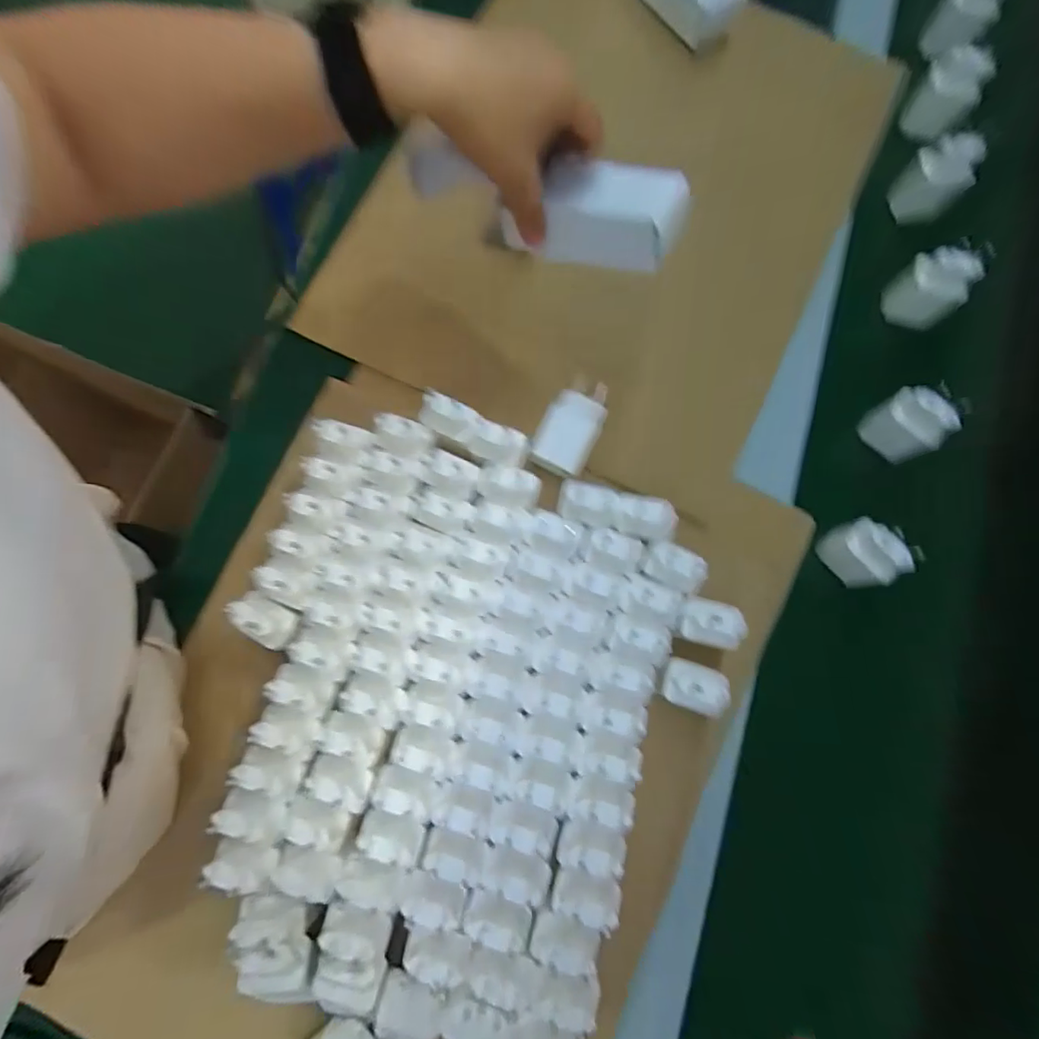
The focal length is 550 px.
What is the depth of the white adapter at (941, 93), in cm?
48.2
